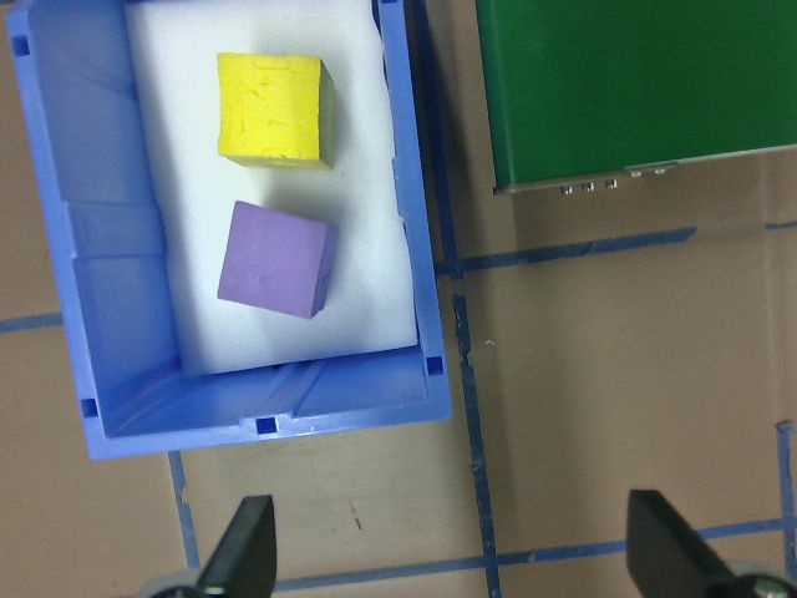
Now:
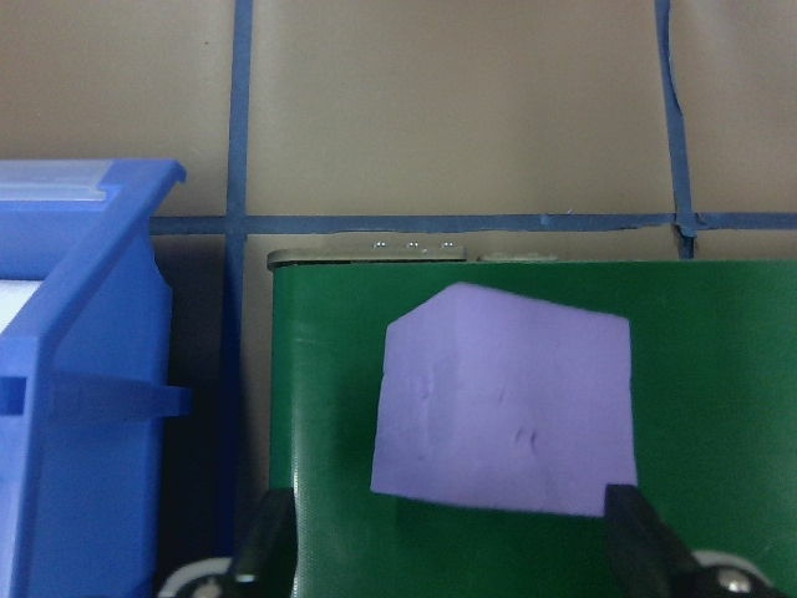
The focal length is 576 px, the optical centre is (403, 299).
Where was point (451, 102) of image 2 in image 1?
out of view
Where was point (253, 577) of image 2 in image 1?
on the gripper
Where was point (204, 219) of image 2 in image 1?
out of view
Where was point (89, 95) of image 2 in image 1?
out of view
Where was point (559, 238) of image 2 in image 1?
out of view
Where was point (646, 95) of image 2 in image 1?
out of view
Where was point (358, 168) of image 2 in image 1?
out of view
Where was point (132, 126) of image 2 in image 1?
out of view
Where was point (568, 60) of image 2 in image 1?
out of view
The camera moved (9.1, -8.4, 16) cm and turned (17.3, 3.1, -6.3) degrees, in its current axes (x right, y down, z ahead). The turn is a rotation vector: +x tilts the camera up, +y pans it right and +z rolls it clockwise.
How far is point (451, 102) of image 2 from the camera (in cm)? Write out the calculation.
In image 1: out of view, so can't triangulate
Depth by eye ≈ 32.0 cm
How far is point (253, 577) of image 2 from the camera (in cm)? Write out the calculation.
In image 1: it moves with the camera, so can't triangulate
Depth by eye ≈ 10.8 cm
